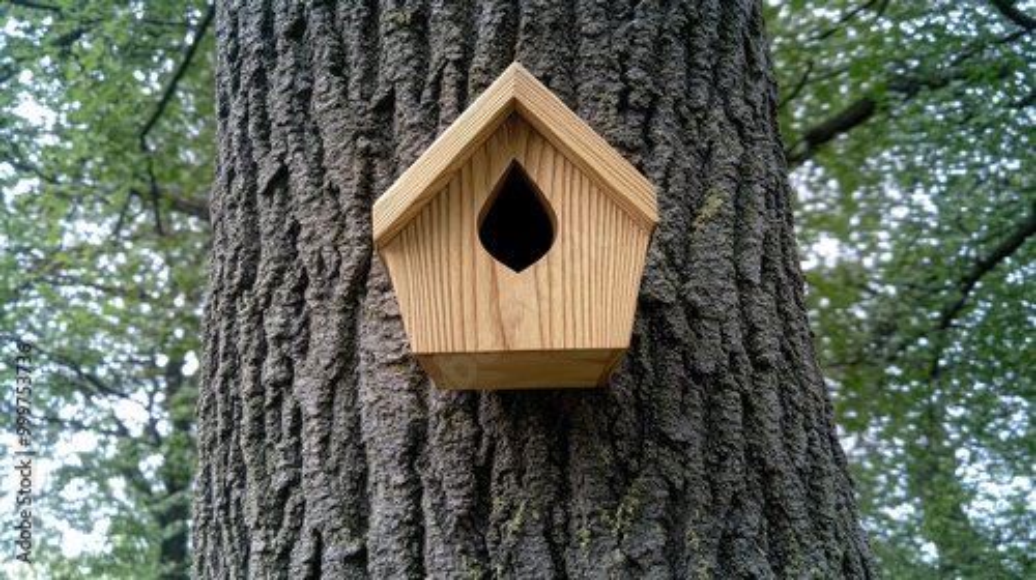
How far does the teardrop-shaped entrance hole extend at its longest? Probably 91 millimeters.
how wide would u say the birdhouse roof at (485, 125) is Around 173 millimeters across.
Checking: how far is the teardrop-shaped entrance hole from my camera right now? About 1033 millimeters.
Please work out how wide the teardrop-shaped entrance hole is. About 61 millimeters across.
